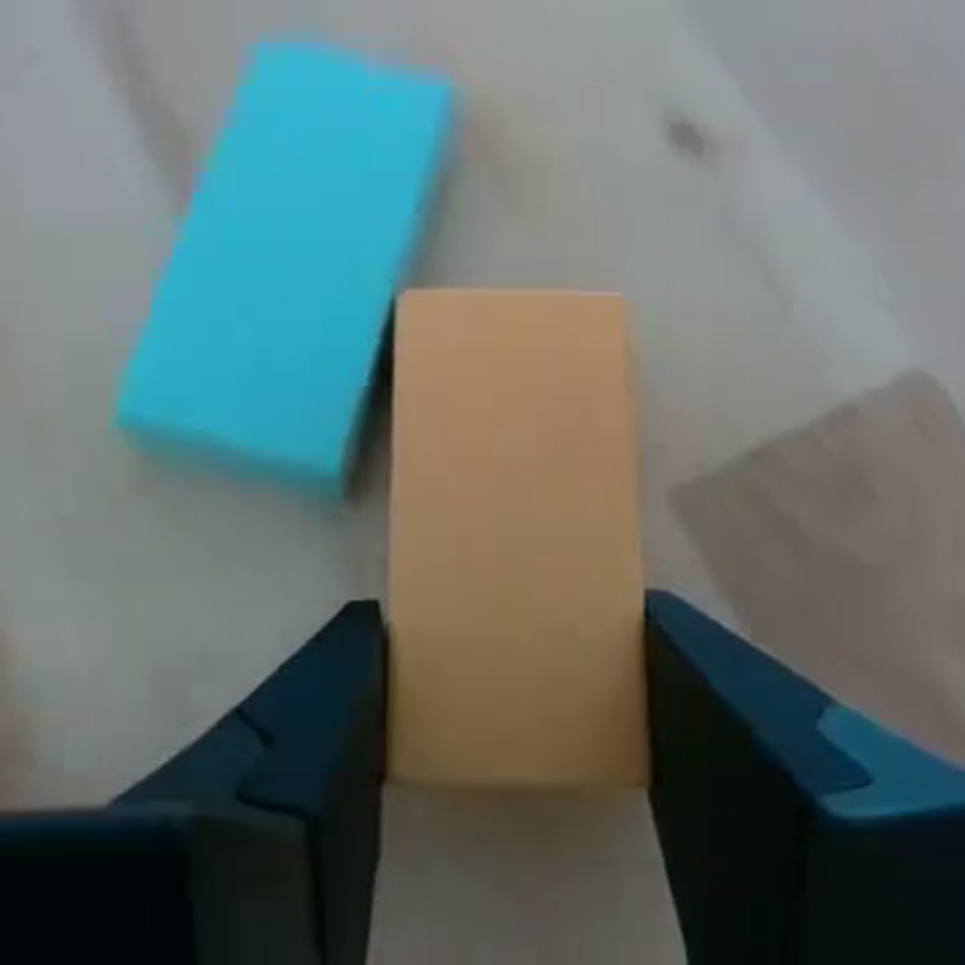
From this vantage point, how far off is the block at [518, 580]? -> 9.9 cm
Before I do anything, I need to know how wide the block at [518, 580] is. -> 2.9 cm
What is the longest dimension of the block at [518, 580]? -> 5.9 cm
